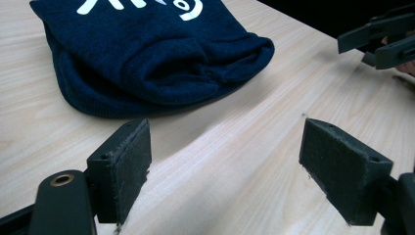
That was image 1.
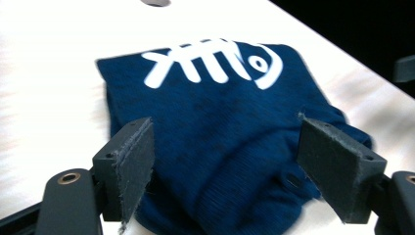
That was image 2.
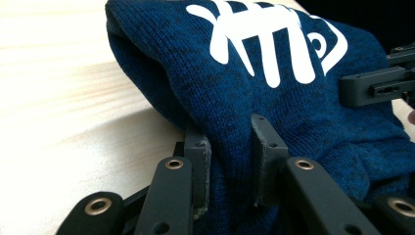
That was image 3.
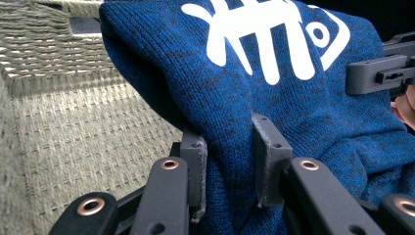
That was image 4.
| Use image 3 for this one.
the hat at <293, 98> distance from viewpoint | 12cm |
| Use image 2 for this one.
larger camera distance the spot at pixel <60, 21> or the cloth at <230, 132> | The spot at pixel <60, 21> |
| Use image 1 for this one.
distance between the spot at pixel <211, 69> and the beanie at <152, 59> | 7cm |
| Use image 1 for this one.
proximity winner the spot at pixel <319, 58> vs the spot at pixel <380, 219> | The spot at pixel <380, 219> |
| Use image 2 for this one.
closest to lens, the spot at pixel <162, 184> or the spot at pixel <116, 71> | The spot at pixel <162, 184> |
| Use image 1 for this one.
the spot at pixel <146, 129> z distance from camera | 9cm |
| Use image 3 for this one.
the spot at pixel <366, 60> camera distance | 17cm |
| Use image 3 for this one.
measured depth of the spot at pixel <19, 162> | 11cm |
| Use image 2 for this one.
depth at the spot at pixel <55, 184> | 6cm |
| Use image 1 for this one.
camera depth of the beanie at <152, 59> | 14cm |
